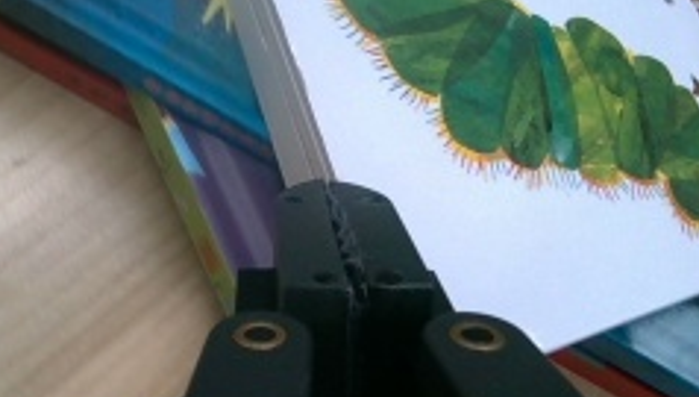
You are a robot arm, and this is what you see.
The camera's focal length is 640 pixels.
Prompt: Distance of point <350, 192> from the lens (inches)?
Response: 3.9 in.

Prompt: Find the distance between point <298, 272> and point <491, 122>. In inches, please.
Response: I'd say 2.4 in.

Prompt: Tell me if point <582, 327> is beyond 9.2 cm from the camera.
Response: Yes.

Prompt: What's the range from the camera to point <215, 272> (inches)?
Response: It's 4.8 in away.

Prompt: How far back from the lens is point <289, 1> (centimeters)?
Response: The depth is 11.8 cm.

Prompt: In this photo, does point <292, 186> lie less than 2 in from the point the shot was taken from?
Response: No.

